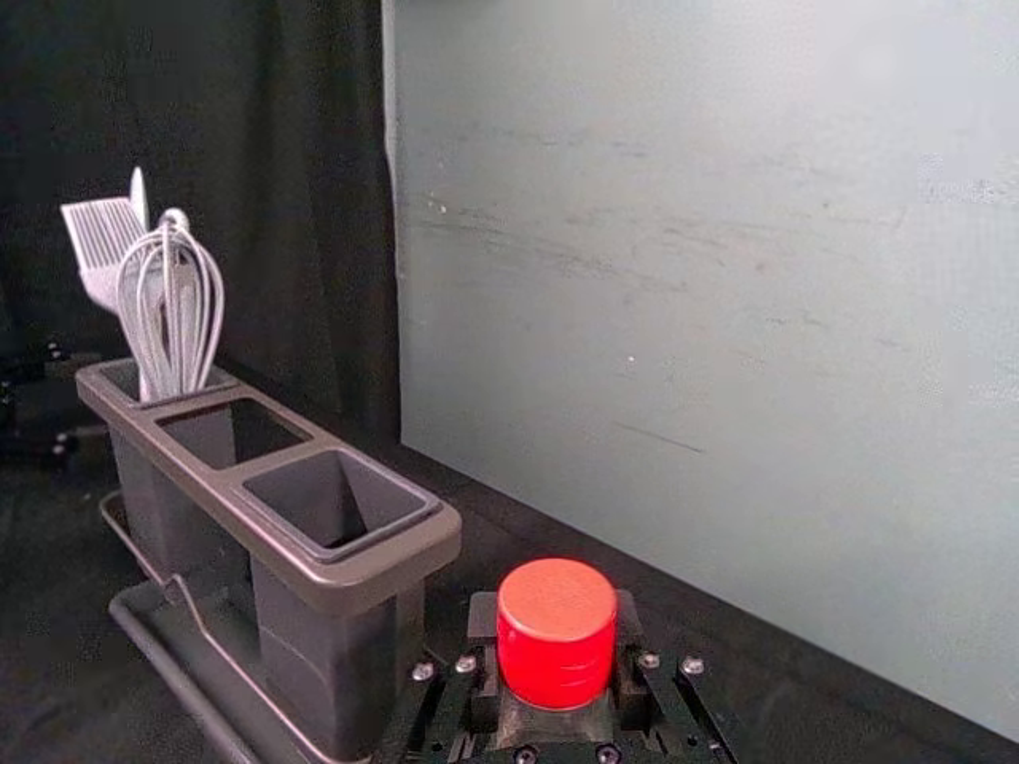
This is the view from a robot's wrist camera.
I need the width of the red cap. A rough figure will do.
24 millimeters
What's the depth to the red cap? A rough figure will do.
120 millimeters
